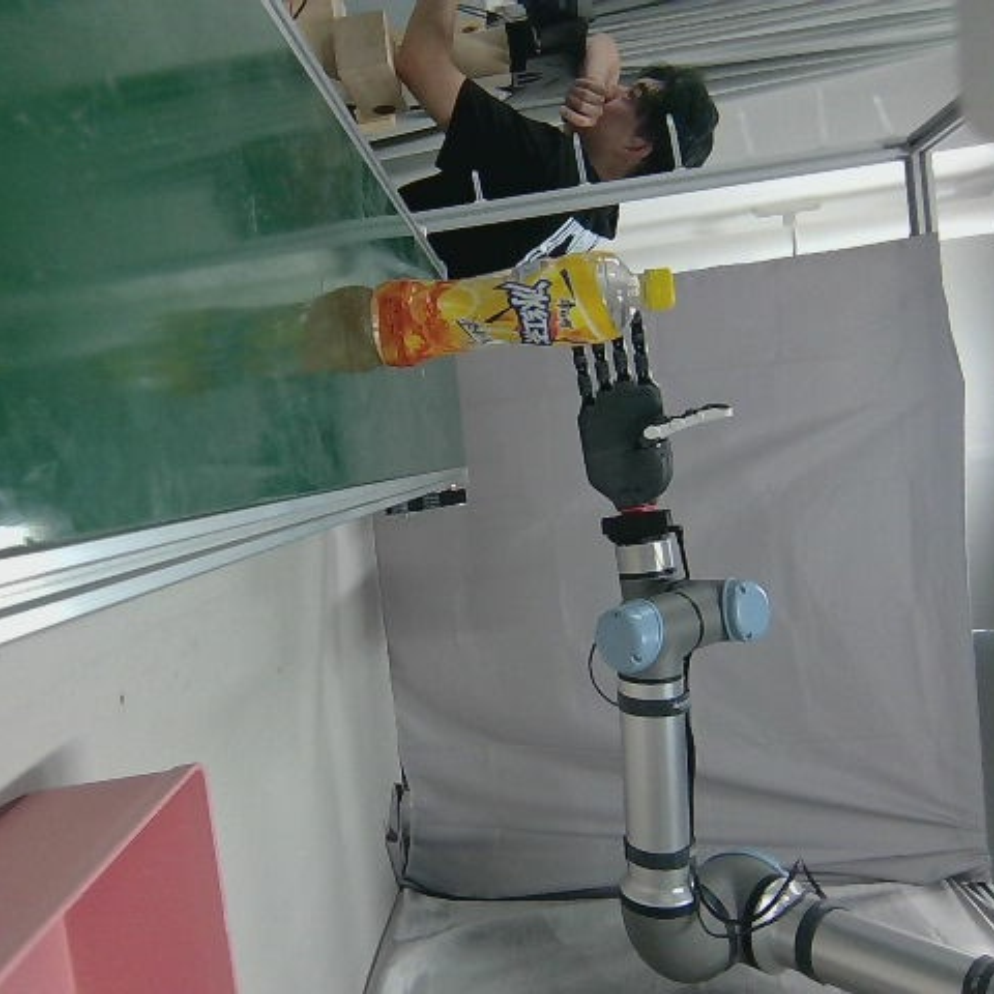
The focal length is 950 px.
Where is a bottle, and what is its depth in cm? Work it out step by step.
Pixel: (580, 299)
Edges: (517, 268), (528, 342)
Size in the image = √((528 − 517)² + (342 − 268)²) = 75 px
Real size ≈ 5.8 cm
Depth = focal length × real size ÷ size in the image = 950 × 5.8 ÷ 75 = 73.5 cm
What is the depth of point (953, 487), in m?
1.458
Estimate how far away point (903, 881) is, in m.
1.503
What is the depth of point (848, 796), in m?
1.514
